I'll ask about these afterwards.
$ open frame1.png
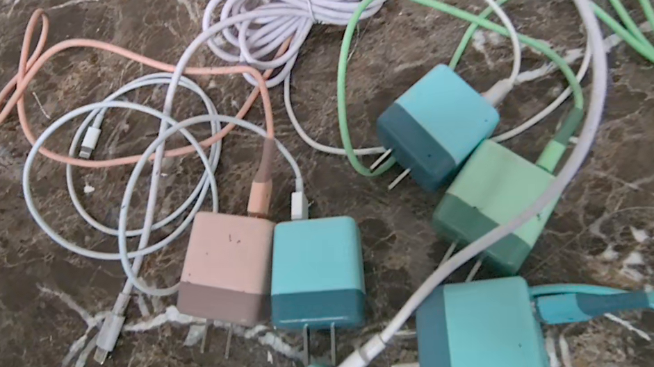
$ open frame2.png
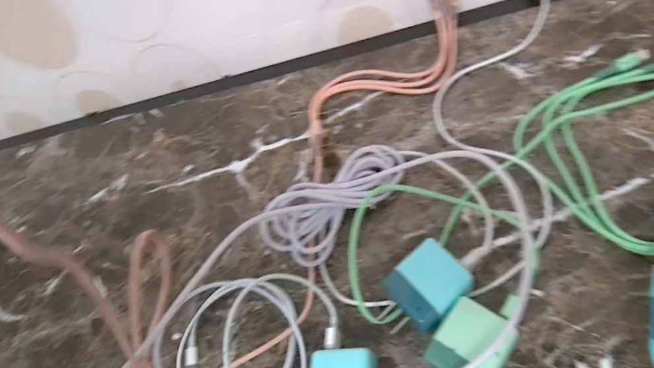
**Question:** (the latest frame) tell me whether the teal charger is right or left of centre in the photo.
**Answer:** Right.

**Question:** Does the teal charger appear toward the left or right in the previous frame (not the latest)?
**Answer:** Right.

